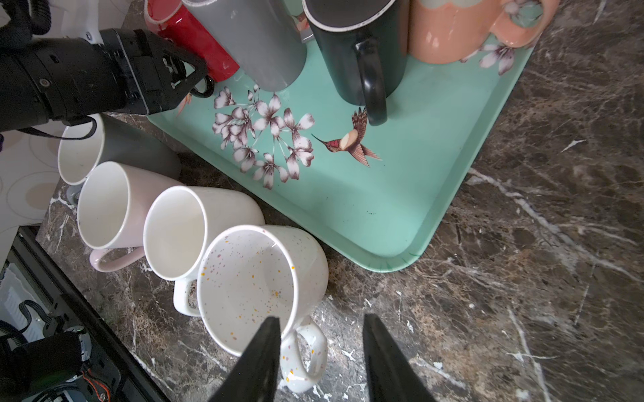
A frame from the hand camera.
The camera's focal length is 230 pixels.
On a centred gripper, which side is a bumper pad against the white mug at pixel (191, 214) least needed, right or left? right
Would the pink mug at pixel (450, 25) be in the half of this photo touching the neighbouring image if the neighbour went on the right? yes
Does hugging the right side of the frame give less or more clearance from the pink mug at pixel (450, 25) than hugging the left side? less
